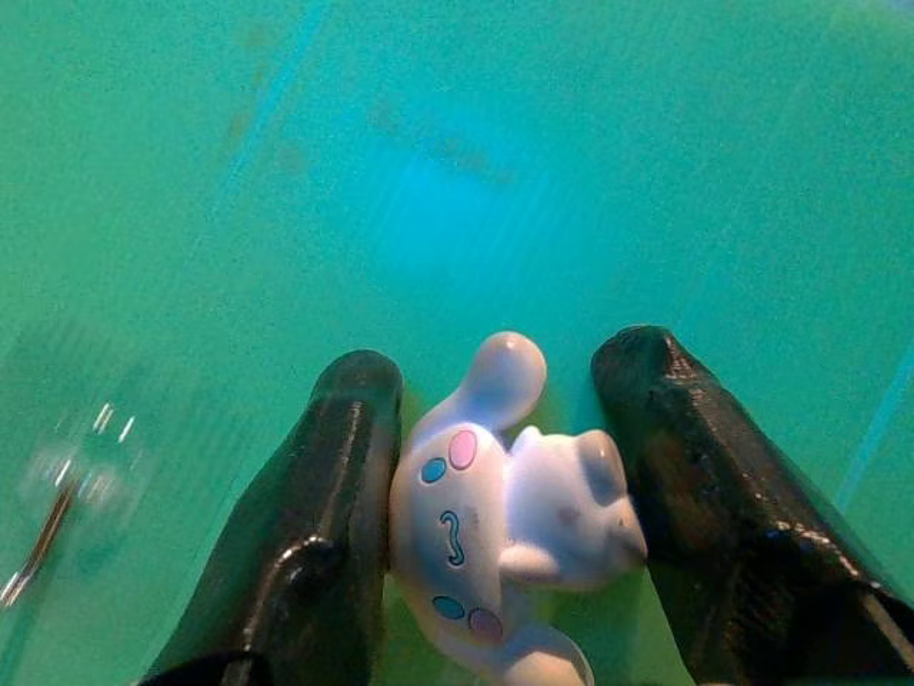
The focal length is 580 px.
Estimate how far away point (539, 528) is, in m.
0.079
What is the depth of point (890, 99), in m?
0.109
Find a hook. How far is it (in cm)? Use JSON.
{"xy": [63, 493], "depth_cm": 11.2}
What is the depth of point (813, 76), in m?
0.111
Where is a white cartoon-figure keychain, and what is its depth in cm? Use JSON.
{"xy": [501, 515], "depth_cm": 8.0}
